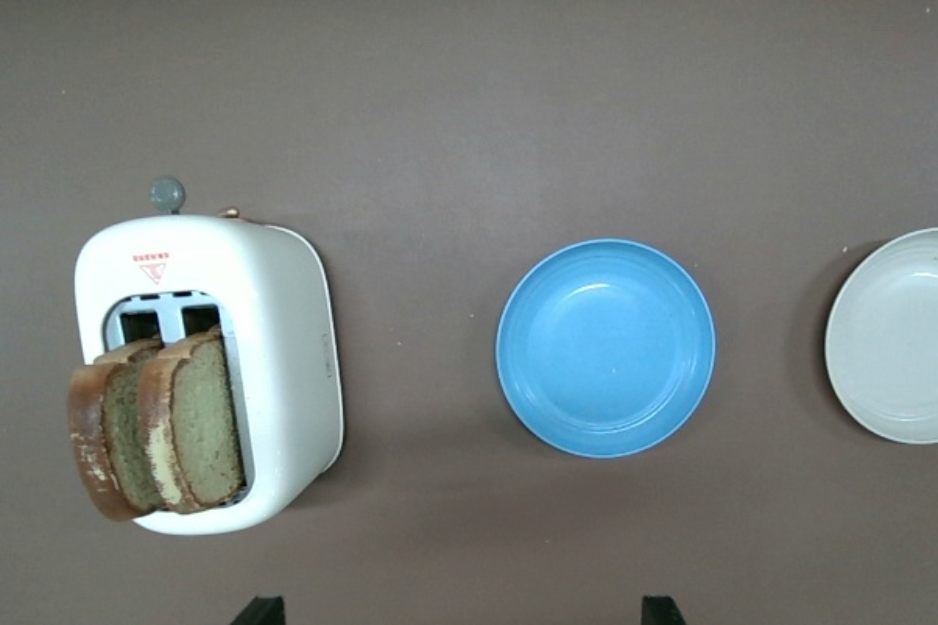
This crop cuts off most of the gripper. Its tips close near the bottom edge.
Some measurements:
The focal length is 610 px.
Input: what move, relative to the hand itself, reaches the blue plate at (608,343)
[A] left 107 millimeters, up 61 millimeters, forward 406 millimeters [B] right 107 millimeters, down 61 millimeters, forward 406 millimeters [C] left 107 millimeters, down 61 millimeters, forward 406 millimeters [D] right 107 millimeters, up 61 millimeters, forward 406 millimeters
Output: D
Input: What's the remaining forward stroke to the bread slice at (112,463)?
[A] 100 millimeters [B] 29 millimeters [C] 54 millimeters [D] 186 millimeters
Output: D
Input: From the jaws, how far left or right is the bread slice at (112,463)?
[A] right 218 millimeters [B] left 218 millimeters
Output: B
